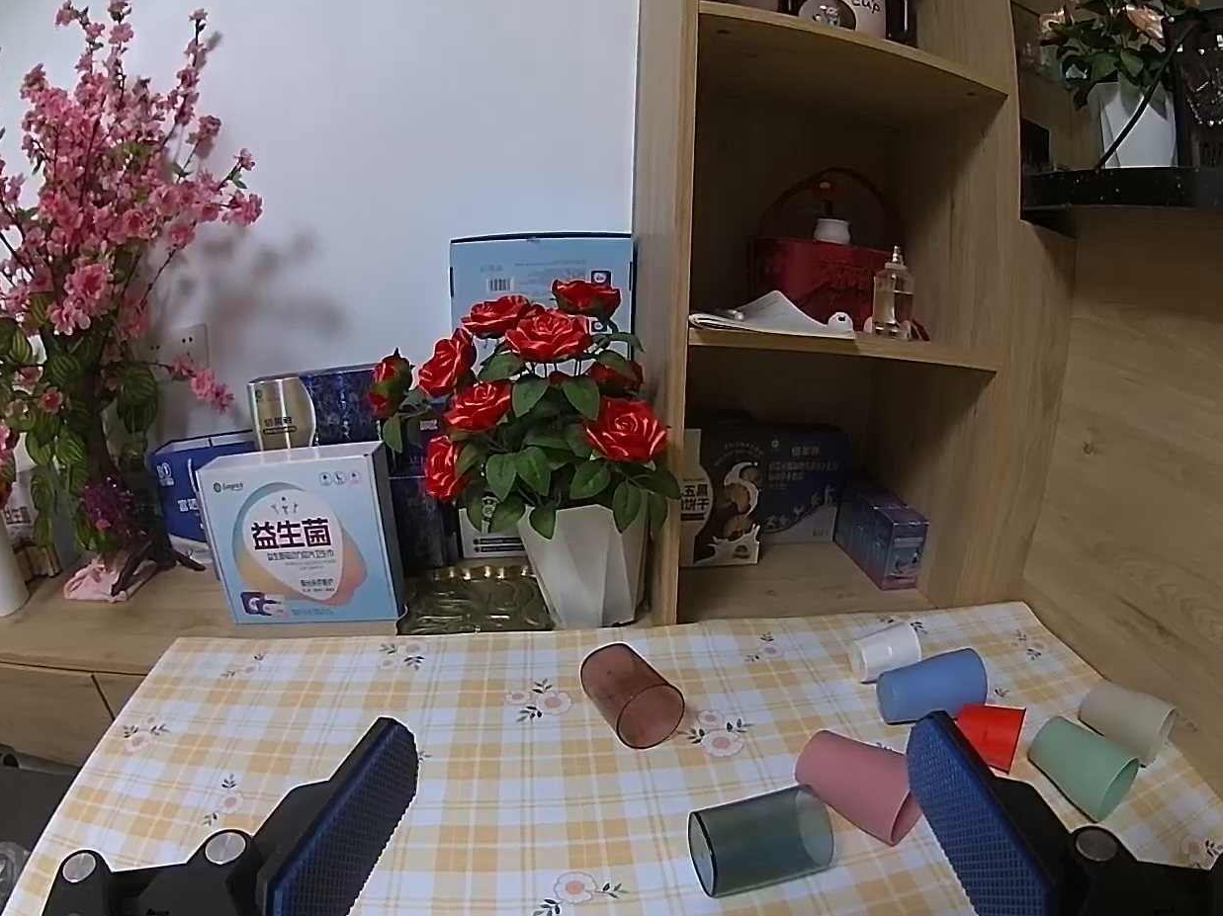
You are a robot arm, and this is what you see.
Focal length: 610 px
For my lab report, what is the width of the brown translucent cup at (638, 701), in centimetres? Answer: 6.4 centimeters
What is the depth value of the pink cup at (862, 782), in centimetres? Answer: 43.2 centimeters
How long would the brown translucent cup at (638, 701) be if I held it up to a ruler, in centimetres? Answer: 10.9 centimeters
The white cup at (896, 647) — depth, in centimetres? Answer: 61.8 centimeters
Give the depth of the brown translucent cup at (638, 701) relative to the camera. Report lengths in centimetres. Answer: 52.4 centimeters
